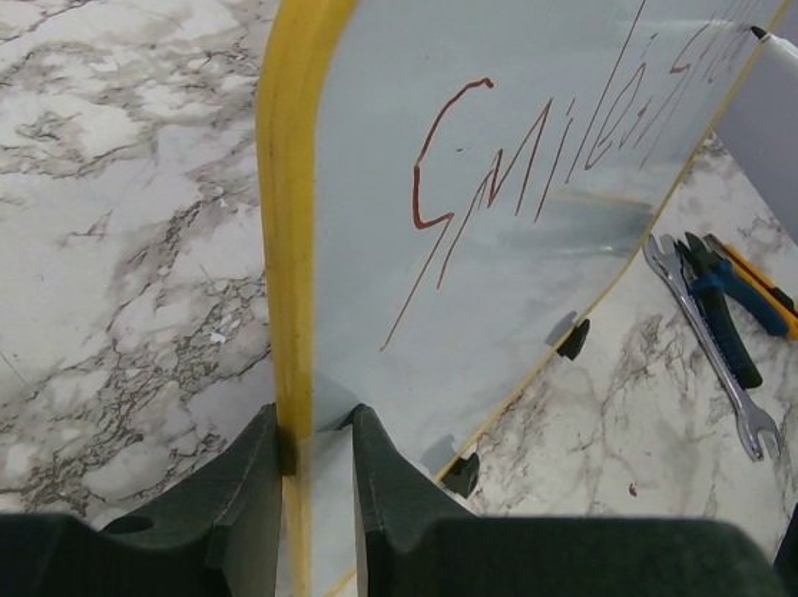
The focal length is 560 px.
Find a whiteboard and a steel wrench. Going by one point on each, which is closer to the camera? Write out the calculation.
Whiteboard: pixel (506, 142), depth: about 11.9 cm
Steel wrench: pixel (755, 421), depth: about 50.0 cm
Depths: 11.9 < 50.0
Closer to the camera: whiteboard
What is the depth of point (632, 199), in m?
0.27
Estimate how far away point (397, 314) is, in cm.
12.9
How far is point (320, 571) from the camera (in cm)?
22.8
